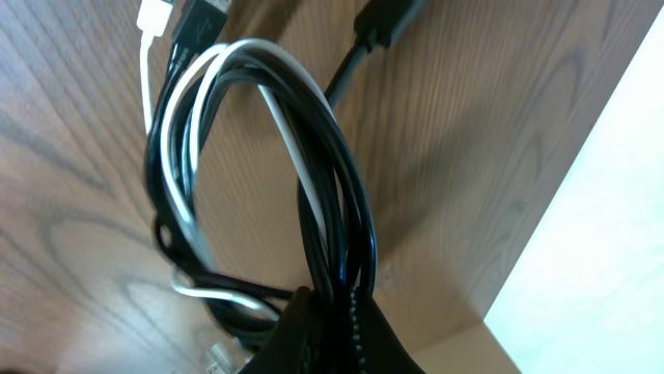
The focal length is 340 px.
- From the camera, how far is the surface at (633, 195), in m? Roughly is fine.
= 0.42
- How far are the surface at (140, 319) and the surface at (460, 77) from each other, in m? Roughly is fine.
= 0.40
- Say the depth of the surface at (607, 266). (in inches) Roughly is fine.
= 20
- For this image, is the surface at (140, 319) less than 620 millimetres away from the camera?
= yes
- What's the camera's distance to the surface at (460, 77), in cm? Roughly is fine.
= 30
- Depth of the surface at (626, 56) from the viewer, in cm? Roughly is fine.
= 36
